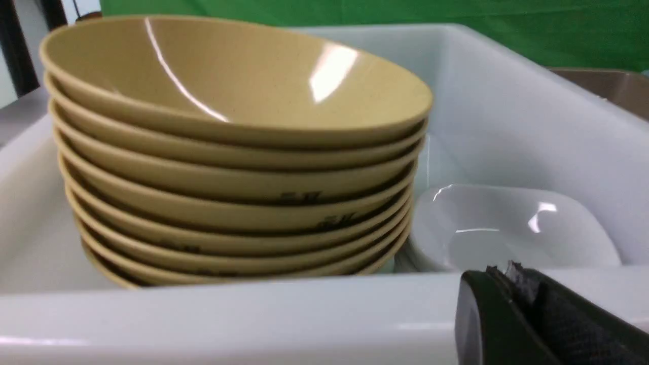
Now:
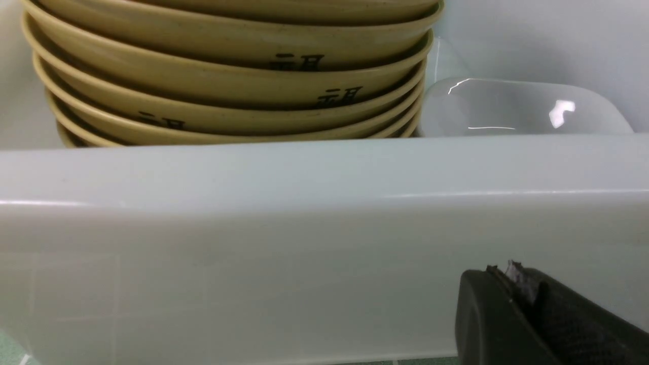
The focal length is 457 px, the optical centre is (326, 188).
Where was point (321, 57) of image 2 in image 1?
[320, 192]
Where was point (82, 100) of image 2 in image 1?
[110, 228]
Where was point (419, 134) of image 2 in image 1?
[411, 242]
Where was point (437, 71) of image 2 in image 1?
[429, 166]
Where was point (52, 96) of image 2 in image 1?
[83, 224]
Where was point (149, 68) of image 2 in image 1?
[173, 206]
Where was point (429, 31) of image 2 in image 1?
[413, 160]
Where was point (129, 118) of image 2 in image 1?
[151, 245]
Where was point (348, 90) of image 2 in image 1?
[343, 216]
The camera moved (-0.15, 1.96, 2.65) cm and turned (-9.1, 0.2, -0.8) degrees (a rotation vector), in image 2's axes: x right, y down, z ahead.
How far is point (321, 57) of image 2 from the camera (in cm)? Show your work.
Match in image 1: (320, 192)
Lens distortion: small
Without the rotation = (320, 192) rotated by (9.1, -0.2, 0.8) degrees = (319, 119)
Disparity in y = 119 − 57 = 62 px
Pixels from centre = 119 − 188 = -69 px
Depth = (focal length × move down − pixels from centre × move ahead) ÷ disparity = (457 × 1.96 − (-69) × 2.65) ÷ 62 = (895.72 − (-182.85)) ÷ 62 = 1078.57 ÷ 62 = 17.4 cm
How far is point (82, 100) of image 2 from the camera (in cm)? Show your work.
Match in image 1: (110, 228)
Lens distortion: small
Without the rotation = (110, 228) rotated by (9.1, -0.2, 0.8) degrees = (108, 152)
Disparity in y = 152 − 100 = 52 px
Pixels from centre = 152 − 188 = -36 px
Depth = (focal length × move down − pixels from centre × move ahead) ÷ disparity = (457 × 1.96 − (-36) × 2.65) ÷ 52 = (895.72 − (-95.4)) ÷ 52 = 991.12 ÷ 52 = 19.1 cm
